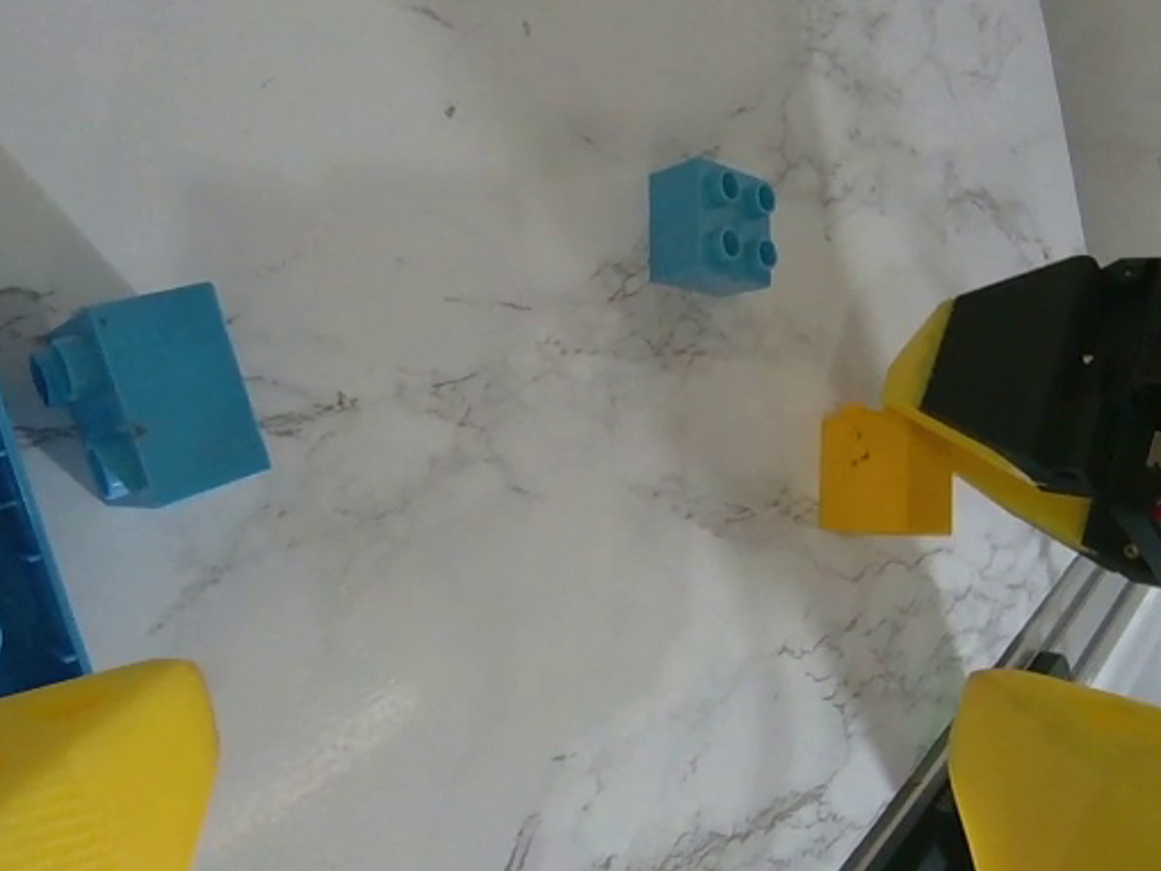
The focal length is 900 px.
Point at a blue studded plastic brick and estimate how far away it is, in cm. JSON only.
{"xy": [710, 245], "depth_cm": 24.2}
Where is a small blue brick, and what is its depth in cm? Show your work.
Location: (144, 368)
Edge pixels: (114, 304), (179, 499)
Apparent size = sqrt((179 - 114)^2 + (499 - 304)^2) = 206 px
True size: about 3.0 cm
Depth = focal length * true size / apparent size = 900 * 3.0 / 206 = 13.1 cm
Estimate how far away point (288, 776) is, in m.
0.18
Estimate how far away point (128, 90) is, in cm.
16.3
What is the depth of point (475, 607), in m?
0.21
